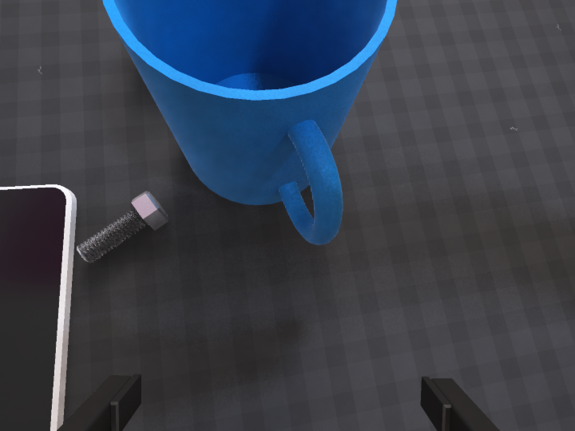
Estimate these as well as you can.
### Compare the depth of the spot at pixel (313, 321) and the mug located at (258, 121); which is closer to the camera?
the mug located at (258, 121)

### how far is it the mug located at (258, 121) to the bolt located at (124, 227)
~4.3 inches

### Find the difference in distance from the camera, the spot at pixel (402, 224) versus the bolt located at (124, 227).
~1.0 inches

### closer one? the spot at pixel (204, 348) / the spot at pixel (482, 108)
the spot at pixel (204, 348)

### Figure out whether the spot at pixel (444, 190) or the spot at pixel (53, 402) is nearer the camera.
the spot at pixel (53, 402)

